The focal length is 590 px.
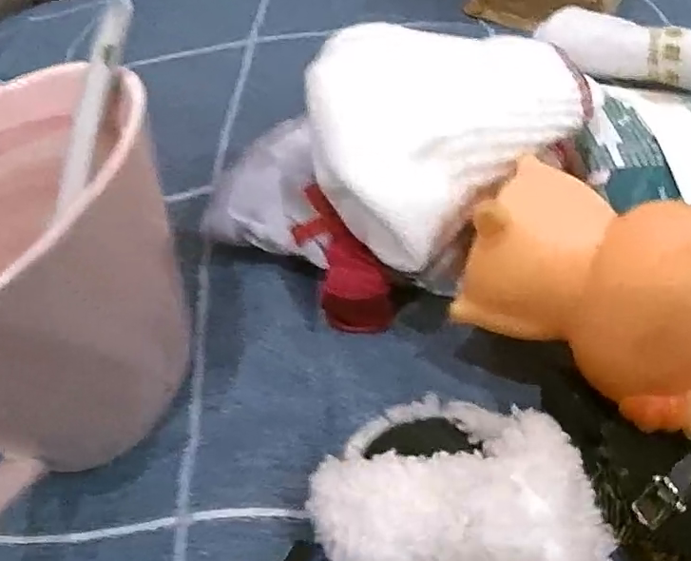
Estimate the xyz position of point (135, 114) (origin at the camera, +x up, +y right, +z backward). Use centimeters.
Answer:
(3.7, -4.7, -11.9)

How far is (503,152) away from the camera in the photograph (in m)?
0.146

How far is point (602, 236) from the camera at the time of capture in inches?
4.85

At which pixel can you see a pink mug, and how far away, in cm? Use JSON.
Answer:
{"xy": [10, 291], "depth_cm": 9.4}

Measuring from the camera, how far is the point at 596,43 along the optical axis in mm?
205

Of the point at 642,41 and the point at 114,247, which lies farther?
the point at 642,41

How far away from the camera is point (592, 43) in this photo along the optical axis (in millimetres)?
206

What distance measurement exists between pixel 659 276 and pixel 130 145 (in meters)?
0.112

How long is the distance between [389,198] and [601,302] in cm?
5.4

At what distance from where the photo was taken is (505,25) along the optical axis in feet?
0.975

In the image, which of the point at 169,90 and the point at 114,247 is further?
the point at 169,90

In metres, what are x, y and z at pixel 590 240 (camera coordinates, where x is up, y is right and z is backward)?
(0.010, 0.054, -0.123)

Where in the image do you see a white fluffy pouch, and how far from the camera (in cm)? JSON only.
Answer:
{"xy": [467, 556], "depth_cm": 9.1}

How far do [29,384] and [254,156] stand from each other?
0.106 m

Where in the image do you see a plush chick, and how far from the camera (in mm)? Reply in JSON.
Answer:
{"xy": [621, 301], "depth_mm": 112}

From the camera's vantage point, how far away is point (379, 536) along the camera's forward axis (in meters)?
0.098

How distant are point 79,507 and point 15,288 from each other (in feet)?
0.254

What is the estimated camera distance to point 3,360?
0.337 ft

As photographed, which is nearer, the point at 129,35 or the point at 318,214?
the point at 318,214

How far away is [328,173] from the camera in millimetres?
146
